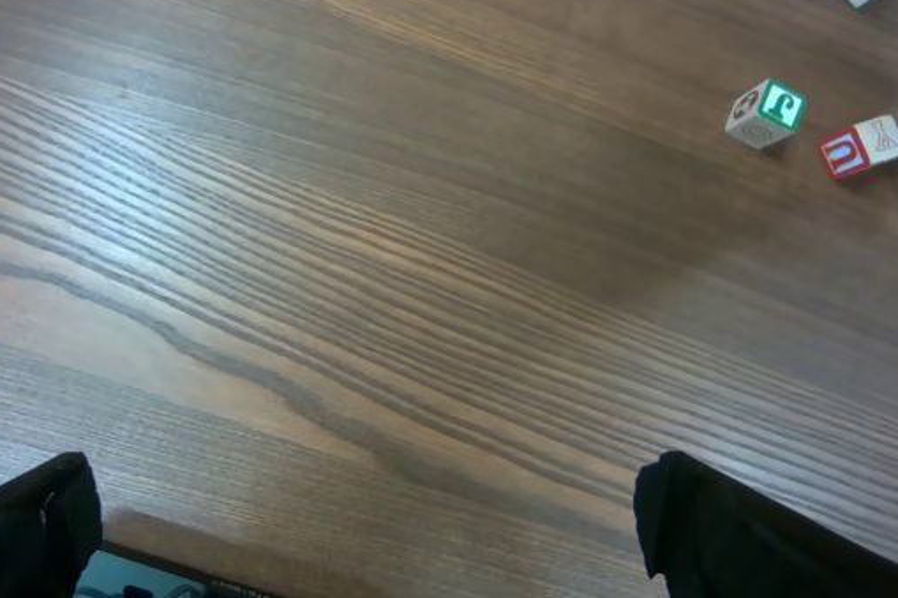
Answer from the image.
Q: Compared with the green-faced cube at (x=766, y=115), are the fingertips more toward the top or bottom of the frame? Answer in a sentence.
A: The fingertips are closer to the bottom edge than the green-faced cube at (x=766, y=115).
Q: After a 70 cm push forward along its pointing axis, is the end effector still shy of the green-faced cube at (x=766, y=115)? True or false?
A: false
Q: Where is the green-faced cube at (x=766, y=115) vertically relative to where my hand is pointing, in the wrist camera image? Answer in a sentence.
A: I'd say 0.6 cm up.
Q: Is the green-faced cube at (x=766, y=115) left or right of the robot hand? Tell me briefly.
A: From what I can see, right.
